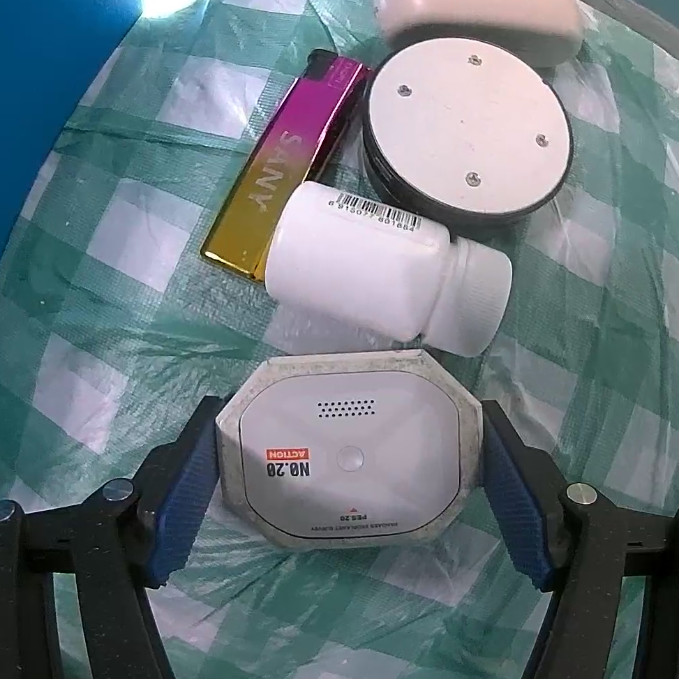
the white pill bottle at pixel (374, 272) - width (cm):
3.0
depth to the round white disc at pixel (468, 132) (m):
0.103
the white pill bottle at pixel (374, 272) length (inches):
2.3
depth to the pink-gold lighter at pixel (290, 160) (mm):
120
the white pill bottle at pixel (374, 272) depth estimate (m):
0.098
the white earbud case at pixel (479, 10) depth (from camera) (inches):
4.2
